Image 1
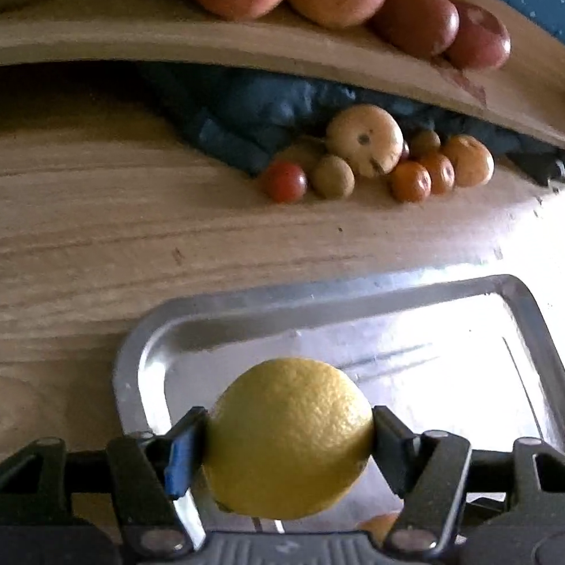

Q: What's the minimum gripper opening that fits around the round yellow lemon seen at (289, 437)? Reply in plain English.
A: The round yellow lemon seen at (289, 437) is roughly 4.9 centimetres across.
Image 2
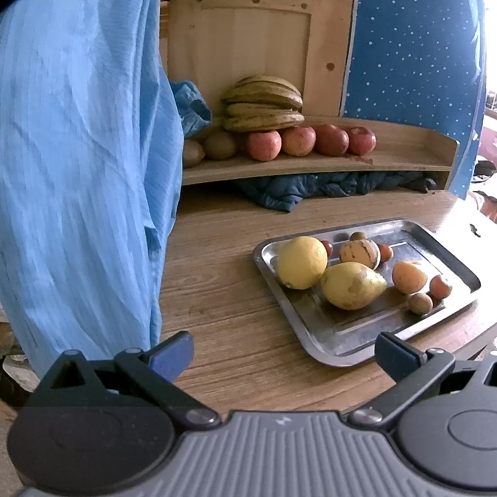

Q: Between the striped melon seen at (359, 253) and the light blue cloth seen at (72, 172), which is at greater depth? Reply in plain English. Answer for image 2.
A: Comparing how far the striped melon seen at (359, 253) and the light blue cloth seen at (72, 172) are from the camera, the farther is the striped melon.
